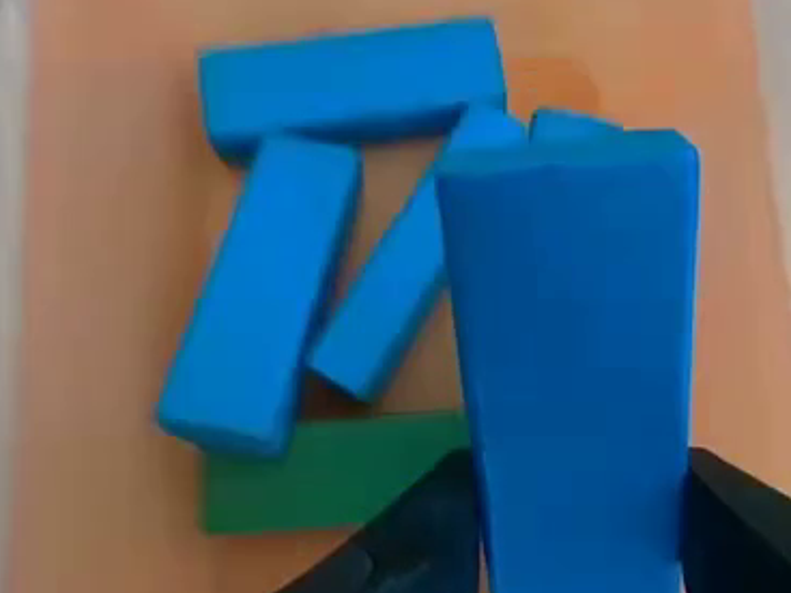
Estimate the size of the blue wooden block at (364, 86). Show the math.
Actual span ≈ 7.4 cm
Opposite edges: (204, 106), (501, 69)
Span in pixels = √((501 − 204)² + (106 − 69)²) = 299 px
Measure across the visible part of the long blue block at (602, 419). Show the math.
Actual span ≈ 2.8 cm
Opposite edges: (471, 436), (686, 409)
Span in pixels = √((686 − 471)² + (436 − 409)²) = 217 px
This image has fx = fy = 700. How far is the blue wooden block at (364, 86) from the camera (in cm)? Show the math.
Depth = focal length × actual span / span in pixels = 700 × 7.4 / 299 = 17.3 cm
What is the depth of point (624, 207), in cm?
7.7
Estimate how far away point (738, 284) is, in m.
0.191
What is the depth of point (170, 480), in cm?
16.9
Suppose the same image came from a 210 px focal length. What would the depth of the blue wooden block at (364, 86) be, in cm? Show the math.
Depth = focal length × actual span / span in pixels = 210 × 7.4 / 299 = 5.2 cm
